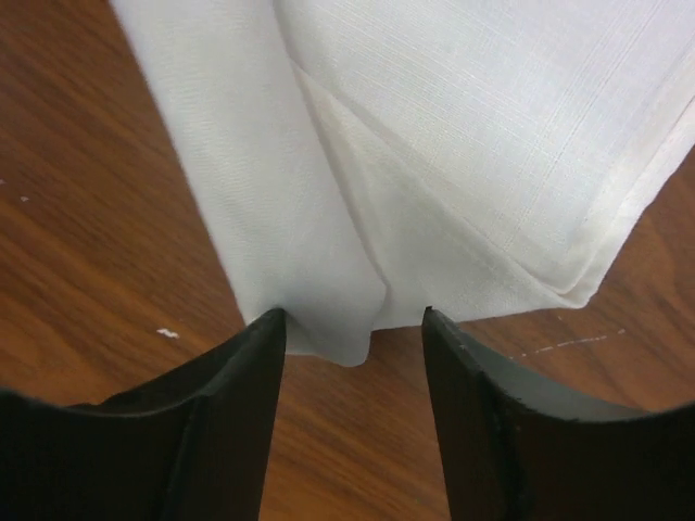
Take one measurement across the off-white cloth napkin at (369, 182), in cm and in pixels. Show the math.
True size: about 15.9 cm
Edges: (189, 182), (662, 182)
Size in the image = 662 - 189 = 473 px
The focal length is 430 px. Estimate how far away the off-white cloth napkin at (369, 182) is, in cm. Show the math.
Depth = focal length * true size / size in the image = 430 * 15.9 / 473 = 14.5 cm
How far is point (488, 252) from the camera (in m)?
0.154
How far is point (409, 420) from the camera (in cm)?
18.5
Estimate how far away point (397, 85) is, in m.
0.137
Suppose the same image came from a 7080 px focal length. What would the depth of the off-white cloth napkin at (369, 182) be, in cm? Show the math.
Depth = focal length * true size / size in the image = 7080 * 15.9 / 473 = 238.0 cm
